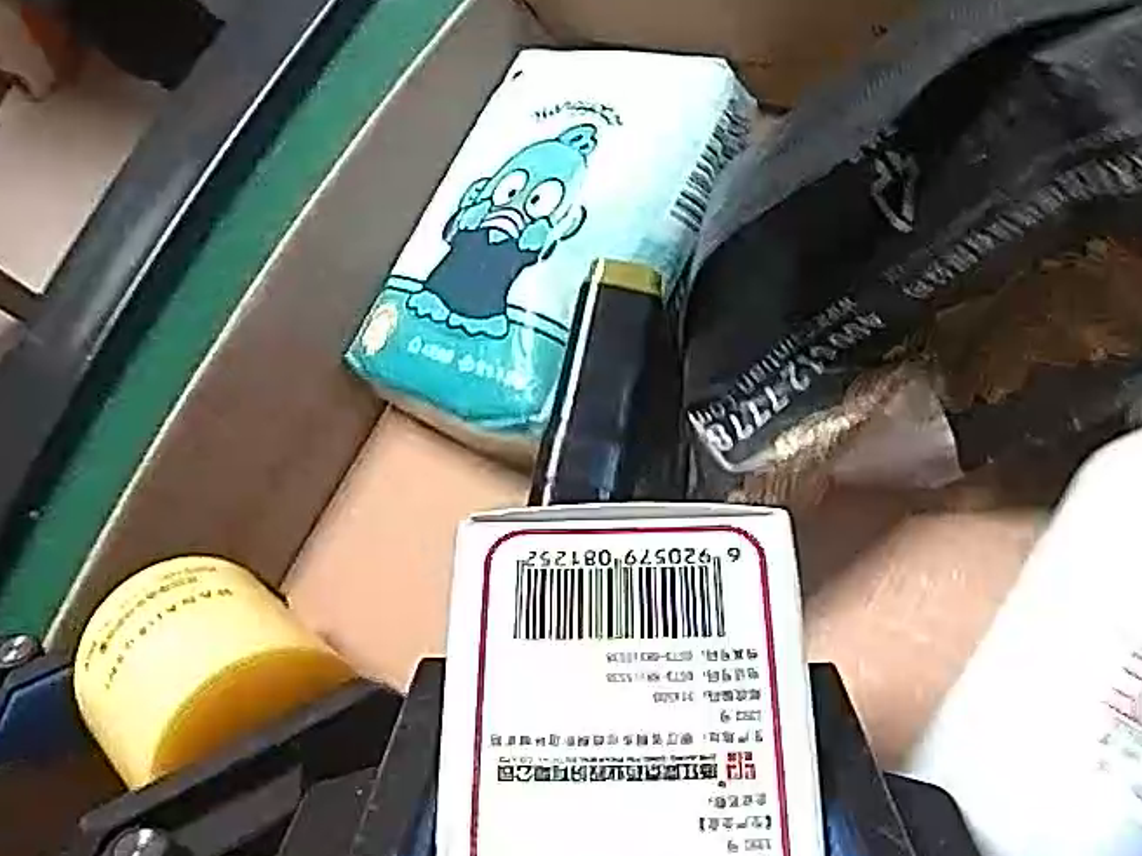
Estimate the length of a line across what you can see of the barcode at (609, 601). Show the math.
Physical size ~ 2.0 cm
Endpoints: (514, 601), (723, 601)
Size in the image = 723 - 514 = 209 px
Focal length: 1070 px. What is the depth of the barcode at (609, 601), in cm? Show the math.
Depth = focal length * physical size / size in the image = 1070 * 2.0 / 209 = 10.2 cm
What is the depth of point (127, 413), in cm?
24.7
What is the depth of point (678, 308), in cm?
14.6
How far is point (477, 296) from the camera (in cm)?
17.0
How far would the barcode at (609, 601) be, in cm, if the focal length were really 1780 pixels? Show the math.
Depth = focal length * physical size / size in the image = 1780 * 2.0 / 209 = 17.0 cm
